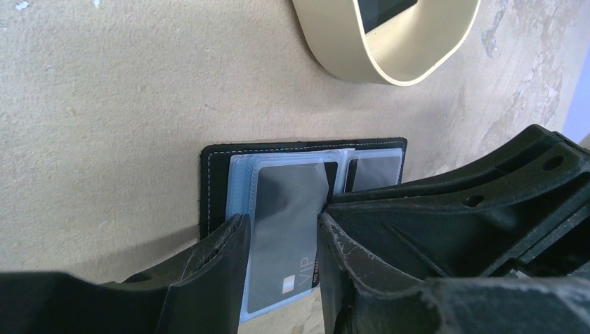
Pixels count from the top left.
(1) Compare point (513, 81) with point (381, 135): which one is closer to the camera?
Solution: point (381, 135)
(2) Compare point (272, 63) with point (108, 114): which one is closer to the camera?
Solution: point (108, 114)
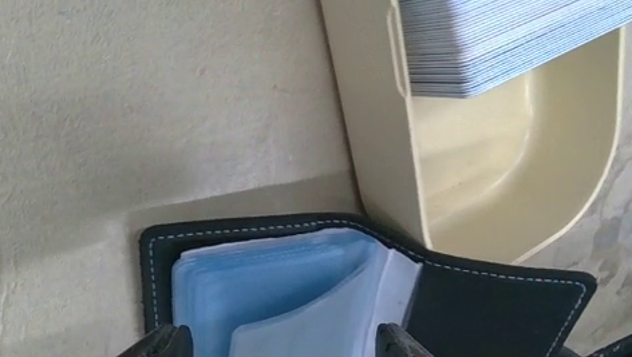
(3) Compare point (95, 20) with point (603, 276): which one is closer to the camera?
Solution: point (95, 20)
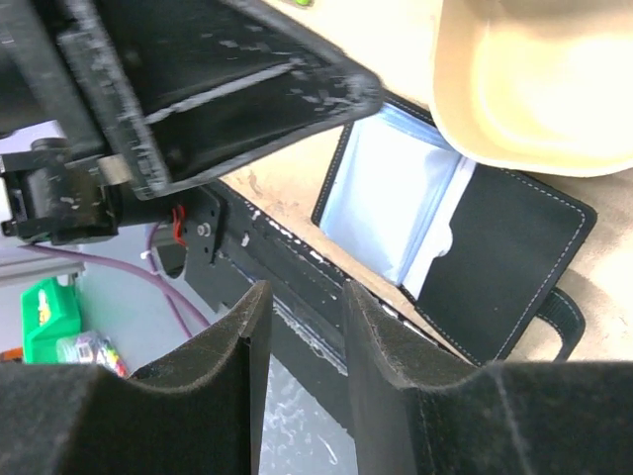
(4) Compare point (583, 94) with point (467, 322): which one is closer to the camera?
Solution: point (583, 94)
